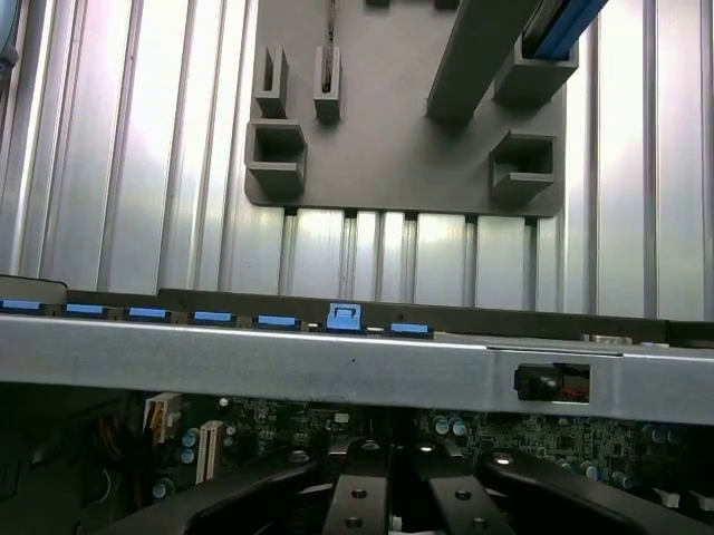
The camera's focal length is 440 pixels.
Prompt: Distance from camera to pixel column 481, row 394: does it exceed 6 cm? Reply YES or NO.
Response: YES.

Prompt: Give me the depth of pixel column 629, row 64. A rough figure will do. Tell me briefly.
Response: Roughly 31 cm from the viewpoint.

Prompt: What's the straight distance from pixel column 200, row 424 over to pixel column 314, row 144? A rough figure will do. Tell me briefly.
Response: Best guess: 19 cm.

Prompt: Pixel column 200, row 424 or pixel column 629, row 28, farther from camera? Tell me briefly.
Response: Pixel column 629, row 28, I'd say.

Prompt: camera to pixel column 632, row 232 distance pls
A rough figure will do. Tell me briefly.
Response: Roughly 29 cm from the viewpoint.

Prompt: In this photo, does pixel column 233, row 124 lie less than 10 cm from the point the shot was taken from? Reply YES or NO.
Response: NO.

